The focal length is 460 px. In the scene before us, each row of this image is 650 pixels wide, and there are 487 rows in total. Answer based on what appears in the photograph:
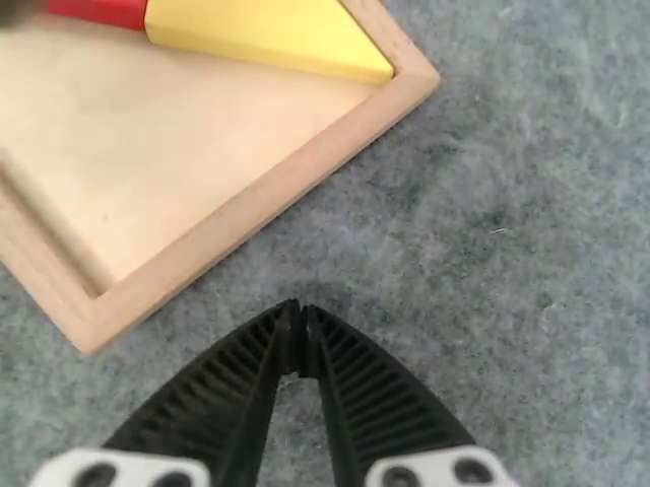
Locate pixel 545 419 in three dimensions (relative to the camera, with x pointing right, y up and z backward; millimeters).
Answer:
(66, -54, -142)

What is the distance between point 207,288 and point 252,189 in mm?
32

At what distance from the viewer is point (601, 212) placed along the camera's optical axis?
0.155 metres

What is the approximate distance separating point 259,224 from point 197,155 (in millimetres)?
28

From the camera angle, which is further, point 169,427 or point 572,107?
point 572,107

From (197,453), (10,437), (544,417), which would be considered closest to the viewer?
(197,453)

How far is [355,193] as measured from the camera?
0.142 meters

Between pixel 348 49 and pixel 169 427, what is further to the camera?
pixel 348 49

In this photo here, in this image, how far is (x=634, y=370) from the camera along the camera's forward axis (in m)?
0.149

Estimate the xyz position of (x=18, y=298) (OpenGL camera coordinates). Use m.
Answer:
(-0.084, -0.015, -0.122)

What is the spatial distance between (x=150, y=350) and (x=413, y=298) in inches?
3.03

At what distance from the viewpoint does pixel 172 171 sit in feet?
0.415

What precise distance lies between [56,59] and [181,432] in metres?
0.109

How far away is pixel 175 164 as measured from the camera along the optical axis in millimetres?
127

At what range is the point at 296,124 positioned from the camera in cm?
13.5

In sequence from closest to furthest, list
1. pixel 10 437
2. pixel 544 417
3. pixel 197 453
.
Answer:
pixel 197 453 < pixel 10 437 < pixel 544 417

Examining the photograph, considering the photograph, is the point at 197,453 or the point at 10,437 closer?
the point at 197,453

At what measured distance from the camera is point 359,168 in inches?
5.63

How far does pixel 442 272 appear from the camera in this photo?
0.143m

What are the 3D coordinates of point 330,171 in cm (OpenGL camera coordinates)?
(-0.1, 2.1, -13.1)

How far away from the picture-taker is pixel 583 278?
15.0cm

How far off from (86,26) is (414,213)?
0.110 m

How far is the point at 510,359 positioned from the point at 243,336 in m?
0.085
